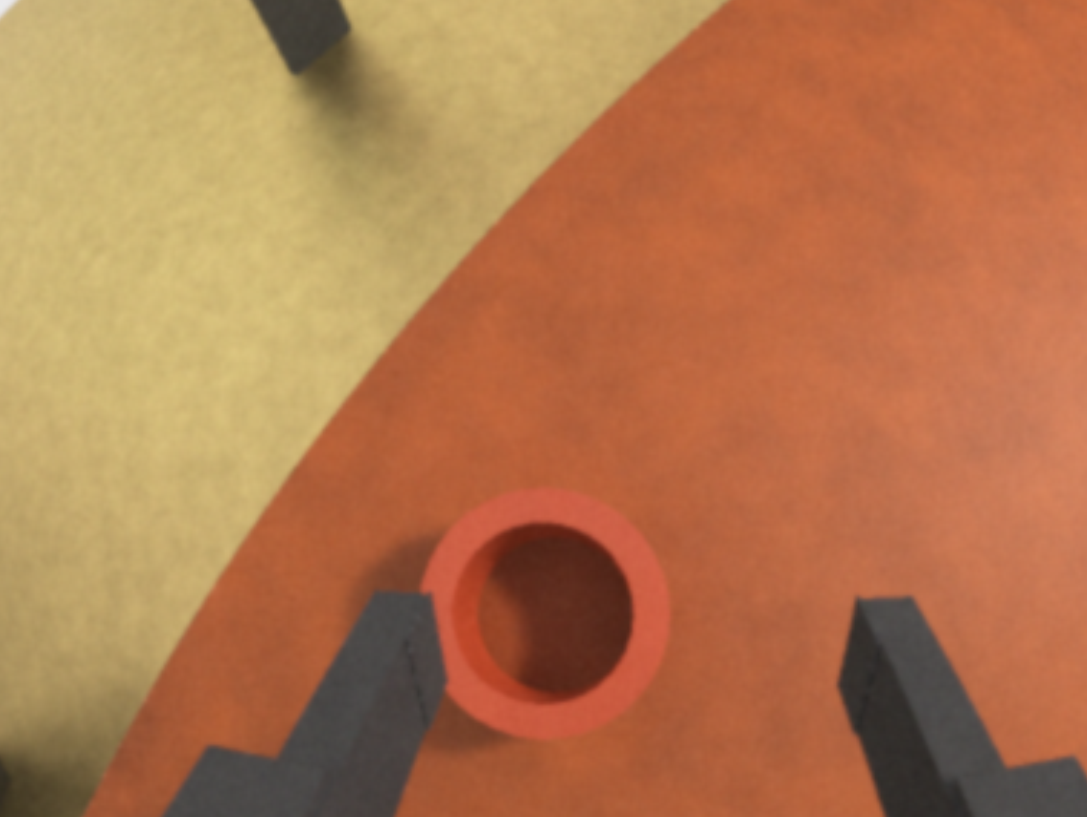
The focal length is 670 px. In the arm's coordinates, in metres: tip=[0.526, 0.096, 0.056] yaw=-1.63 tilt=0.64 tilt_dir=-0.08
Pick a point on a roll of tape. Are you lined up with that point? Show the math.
Roll of tape: at (467, 585)
Spot straight below the gripper: (636, 633)
Error right in the image ≈ -0.075 m
Error up in the image ≈ 0.019 m
Image right, in the arm's axes = (cos(yaw), sin(yaw)) = (cos(-1.63), sin(-1.63)) = (-0.059, -0.998)
Image up, in the arm's axes = (-sin(yaw), cos(yaw)) = (0.998, -0.059)
Move = error right × image right + error up × image up = -0.075 × (-0.059, -0.998) + 0.019 × (0.998, -0.059) = (0.023, 0.074) m
Goal = tip + move = (0.526, 0.096) + (0.023, 0.074) = (0.549, 0.170) m
Length of the move = √(0.023² + 0.074²) = 0.077 m
Lined up (within 0.02 m)? 0.077 ≥ 0.02, so no
